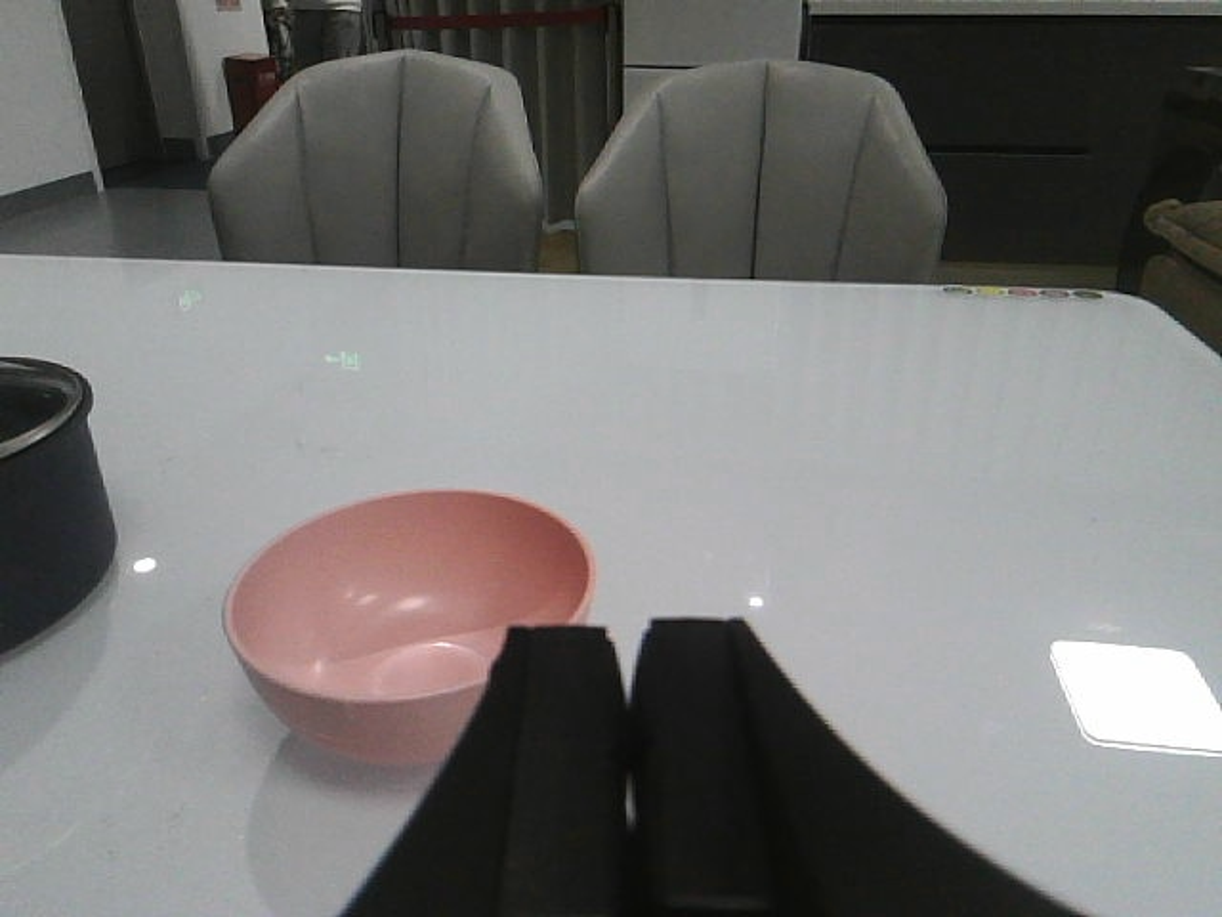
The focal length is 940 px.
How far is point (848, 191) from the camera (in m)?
1.233
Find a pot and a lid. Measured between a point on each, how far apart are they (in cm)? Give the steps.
Pot: at (58, 524), depth: about 40.8 cm
Lid: at (44, 392), depth: about 44.1 cm
Offset across the image: about 6.3 cm
Depth offset = 44.1 - 40.8 = 3.3 cm
Total distance = sqrt(offset across the image^2 + depth offset^2) = sqrt(6.3^2 + 3.3^2) = 7.1 cm
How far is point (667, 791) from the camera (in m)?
0.085
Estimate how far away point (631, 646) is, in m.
0.408
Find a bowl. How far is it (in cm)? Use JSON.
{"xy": [367, 619], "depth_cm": 40.2}
